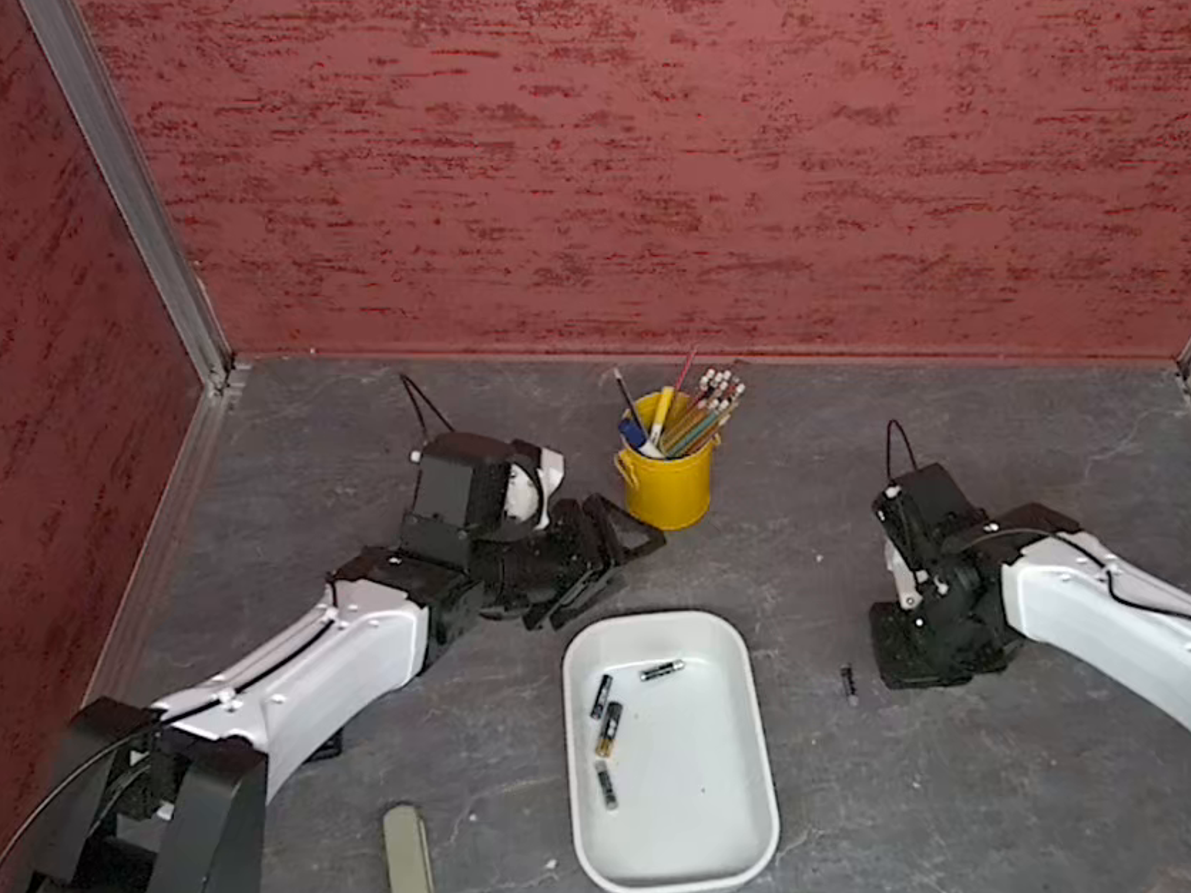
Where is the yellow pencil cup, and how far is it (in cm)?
(677, 490), 104.2 cm
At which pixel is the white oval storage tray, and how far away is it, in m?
(663, 714), 0.944 m
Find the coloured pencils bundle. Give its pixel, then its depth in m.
(688, 413), 0.985 m
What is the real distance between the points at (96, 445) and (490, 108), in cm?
51.2
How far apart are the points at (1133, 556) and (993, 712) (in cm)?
25.4
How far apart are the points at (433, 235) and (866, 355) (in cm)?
53.9
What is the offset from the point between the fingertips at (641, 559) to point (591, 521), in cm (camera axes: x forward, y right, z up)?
-7.8, -3.7, 3.6
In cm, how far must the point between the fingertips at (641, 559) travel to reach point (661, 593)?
17.4
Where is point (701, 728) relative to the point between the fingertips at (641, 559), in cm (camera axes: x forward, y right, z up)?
5.8, 5.3, -15.9
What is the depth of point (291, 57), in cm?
96.8
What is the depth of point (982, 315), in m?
1.22
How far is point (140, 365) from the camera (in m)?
1.11
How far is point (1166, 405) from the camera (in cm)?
121.2
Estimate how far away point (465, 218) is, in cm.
111.3
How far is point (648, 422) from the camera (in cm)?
105.1
